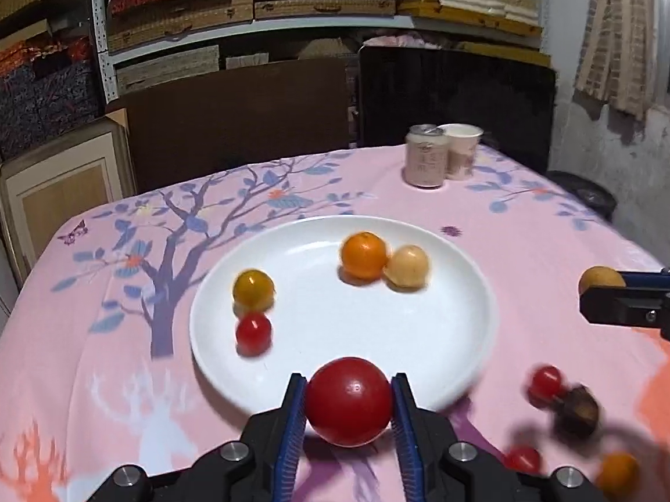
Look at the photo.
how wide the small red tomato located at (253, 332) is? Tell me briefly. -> Maybe 2.9 centimetres.
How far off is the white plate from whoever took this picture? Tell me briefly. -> It's 29.7 centimetres away.
